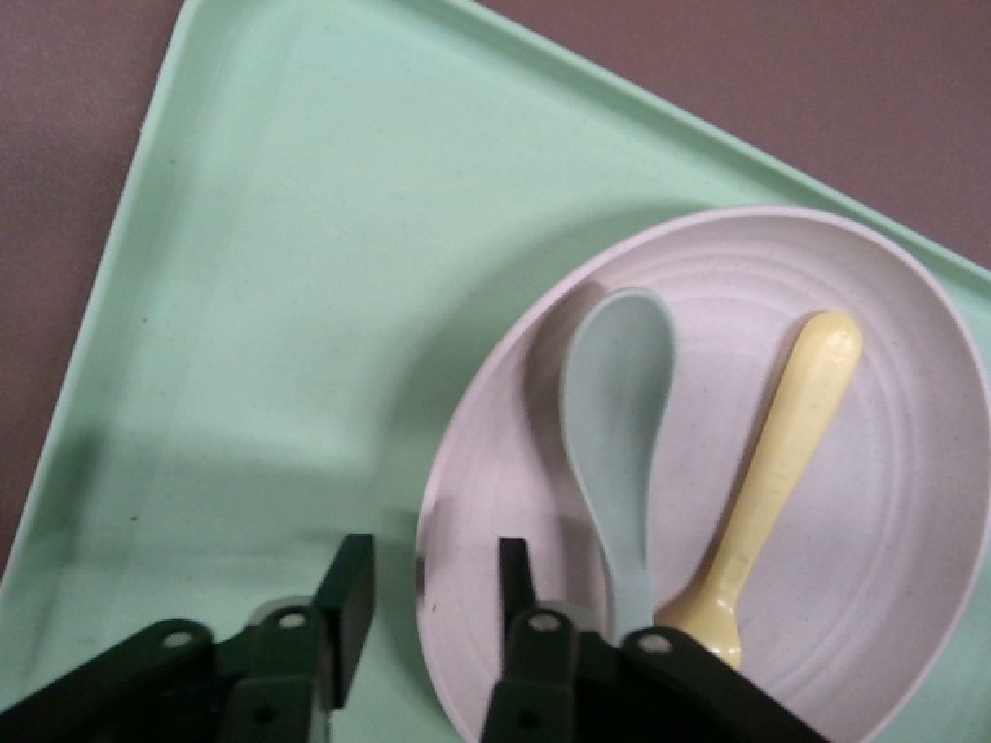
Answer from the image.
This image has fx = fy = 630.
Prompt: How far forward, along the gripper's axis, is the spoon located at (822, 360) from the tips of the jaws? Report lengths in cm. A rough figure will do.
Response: 3 cm

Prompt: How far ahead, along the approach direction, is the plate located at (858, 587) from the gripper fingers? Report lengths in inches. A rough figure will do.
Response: 2 in

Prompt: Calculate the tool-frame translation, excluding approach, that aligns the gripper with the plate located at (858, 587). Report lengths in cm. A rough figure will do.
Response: Right: 14 cm / down: 2 cm

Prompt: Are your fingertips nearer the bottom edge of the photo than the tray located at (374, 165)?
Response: Yes

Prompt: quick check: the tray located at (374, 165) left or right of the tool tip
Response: Left

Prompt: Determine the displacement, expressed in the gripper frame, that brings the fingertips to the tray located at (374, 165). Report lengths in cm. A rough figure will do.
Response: Left: 2 cm / up: 11 cm / forward: 1 cm

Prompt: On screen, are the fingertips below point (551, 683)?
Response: No

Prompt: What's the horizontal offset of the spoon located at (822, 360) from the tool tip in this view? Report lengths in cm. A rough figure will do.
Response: Right: 12 cm

